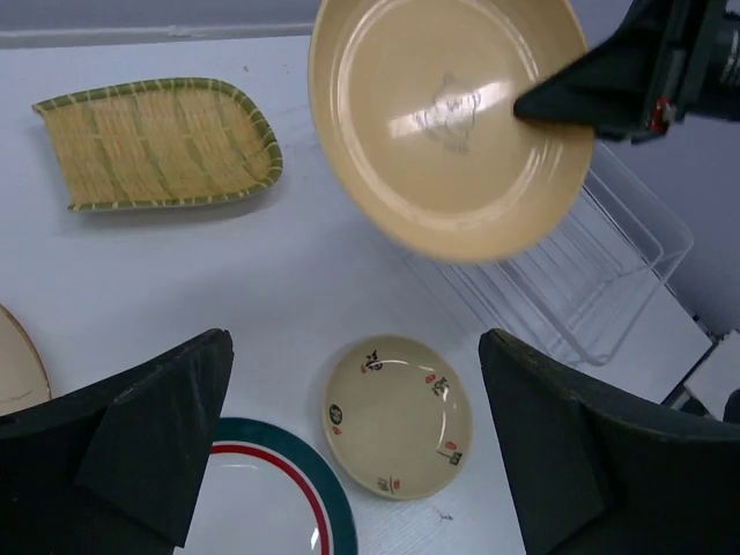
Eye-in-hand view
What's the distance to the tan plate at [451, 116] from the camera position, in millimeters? 295 millimeters from the camera.
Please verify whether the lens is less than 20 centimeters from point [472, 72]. No
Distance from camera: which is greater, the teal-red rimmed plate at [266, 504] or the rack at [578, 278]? The rack is further away.
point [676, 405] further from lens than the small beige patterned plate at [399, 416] Yes
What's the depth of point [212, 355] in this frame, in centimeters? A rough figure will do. Maybe 13 centimeters.
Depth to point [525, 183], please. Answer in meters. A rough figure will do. Roughly 0.31 meters from the viewpoint.
